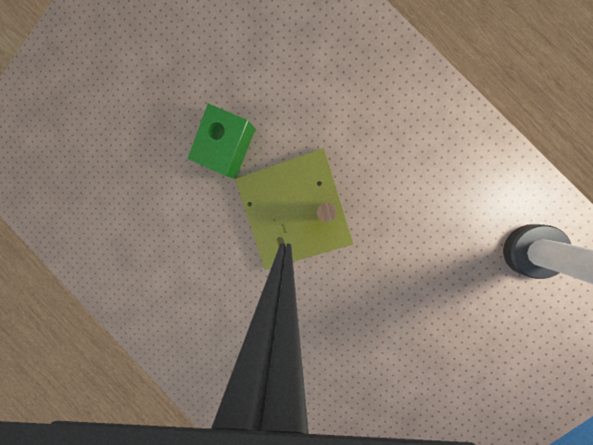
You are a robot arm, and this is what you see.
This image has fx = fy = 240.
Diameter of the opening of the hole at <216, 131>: 2.9 centimeters
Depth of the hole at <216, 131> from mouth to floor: 2.0 centimeters
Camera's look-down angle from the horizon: 82 deg
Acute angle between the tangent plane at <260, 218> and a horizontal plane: 0 deg
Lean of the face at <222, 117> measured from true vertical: 89 deg
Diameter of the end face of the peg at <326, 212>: 3.0 centimeters
